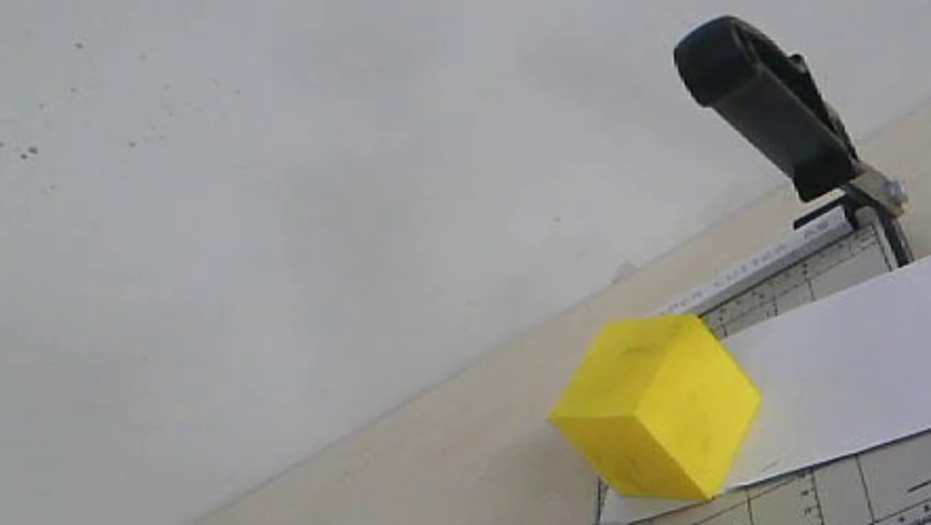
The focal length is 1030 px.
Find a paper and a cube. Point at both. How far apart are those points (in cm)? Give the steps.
Paper: pixel (879, 363), depth ≈ 45.5 cm
Cube: pixel (658, 401), depth ≈ 44.1 cm
Gap in the image plane ≈ 9.9 cm
Depth gap = 45.5 - 44.1 = 1.4 cm
Total distance = sqrt(gap in the image plane^2 + depth gap^2) = sqrt(9.9^2 + 1.4^2) = 10.0 cm
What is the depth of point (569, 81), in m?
0.664
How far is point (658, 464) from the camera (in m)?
0.457
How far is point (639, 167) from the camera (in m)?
0.698
